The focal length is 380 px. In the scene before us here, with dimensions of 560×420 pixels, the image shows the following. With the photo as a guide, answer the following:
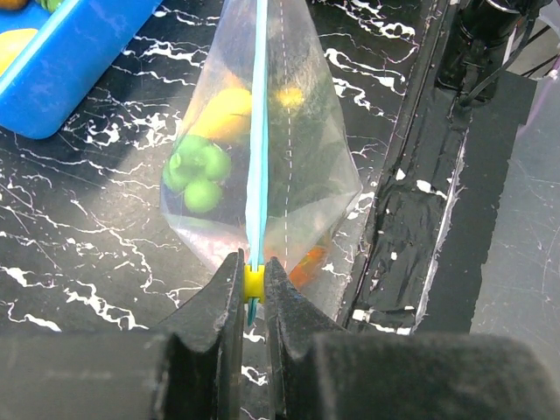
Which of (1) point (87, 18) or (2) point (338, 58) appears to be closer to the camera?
(1) point (87, 18)

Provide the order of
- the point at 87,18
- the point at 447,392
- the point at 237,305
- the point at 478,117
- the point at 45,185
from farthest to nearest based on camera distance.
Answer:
the point at 478,117, the point at 45,185, the point at 87,18, the point at 237,305, the point at 447,392

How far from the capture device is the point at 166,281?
40.4 centimetres

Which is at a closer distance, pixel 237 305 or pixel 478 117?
pixel 237 305

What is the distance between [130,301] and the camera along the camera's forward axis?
39.7 cm

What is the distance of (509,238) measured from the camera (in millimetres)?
427

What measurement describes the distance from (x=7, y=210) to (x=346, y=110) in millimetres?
416

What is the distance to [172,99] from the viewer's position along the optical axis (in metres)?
0.460

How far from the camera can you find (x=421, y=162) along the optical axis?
448mm

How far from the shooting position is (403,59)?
48.3cm

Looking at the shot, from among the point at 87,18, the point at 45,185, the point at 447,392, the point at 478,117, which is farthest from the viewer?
the point at 478,117

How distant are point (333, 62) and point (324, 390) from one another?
49.4cm

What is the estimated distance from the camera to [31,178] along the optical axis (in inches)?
16.91

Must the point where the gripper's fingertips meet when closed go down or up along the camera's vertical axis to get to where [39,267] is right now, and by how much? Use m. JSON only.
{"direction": "down", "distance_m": 0.044}

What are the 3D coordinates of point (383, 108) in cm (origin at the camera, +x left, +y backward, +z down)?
(-12.4, -46.4, -12.3)

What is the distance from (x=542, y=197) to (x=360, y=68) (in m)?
0.258

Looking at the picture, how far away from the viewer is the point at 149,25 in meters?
0.487

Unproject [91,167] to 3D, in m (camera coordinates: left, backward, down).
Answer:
(0.223, -0.435, -0.050)

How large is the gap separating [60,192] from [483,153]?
494 millimetres

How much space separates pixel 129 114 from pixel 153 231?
15.2cm

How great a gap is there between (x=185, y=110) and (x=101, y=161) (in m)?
0.116

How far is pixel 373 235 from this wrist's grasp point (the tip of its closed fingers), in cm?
29.9

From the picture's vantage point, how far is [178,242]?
0.416m

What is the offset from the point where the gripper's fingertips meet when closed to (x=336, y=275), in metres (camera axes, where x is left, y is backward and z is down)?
(-0.071, -0.263, 0.050)

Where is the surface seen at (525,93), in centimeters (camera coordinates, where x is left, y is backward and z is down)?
(-29.7, -47.2, -14.2)

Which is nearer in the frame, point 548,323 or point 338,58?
point 548,323

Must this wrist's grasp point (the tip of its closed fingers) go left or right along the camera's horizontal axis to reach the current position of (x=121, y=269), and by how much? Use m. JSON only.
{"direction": "left", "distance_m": 0.164}
